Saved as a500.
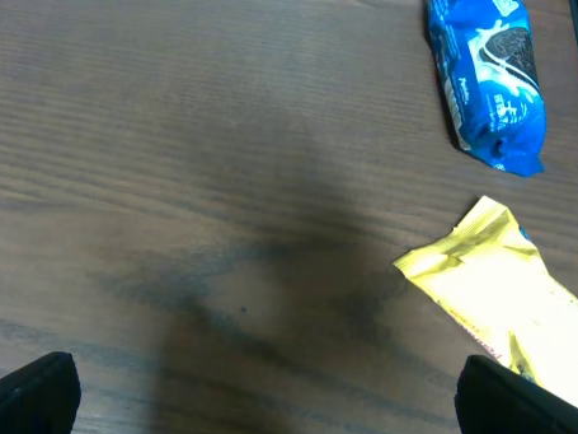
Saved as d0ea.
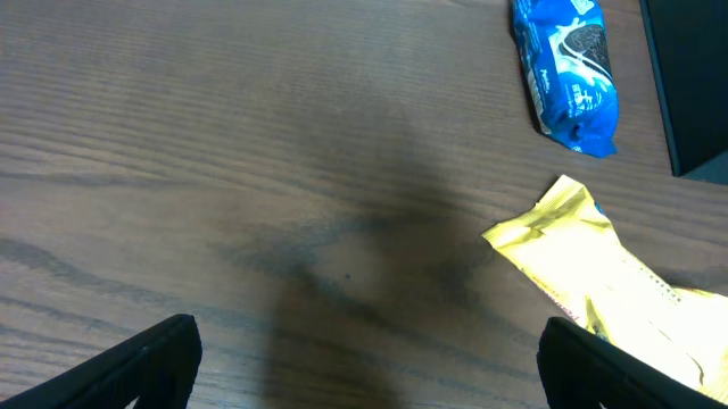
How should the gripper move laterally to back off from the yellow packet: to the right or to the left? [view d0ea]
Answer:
left
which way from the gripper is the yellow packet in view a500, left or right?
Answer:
right
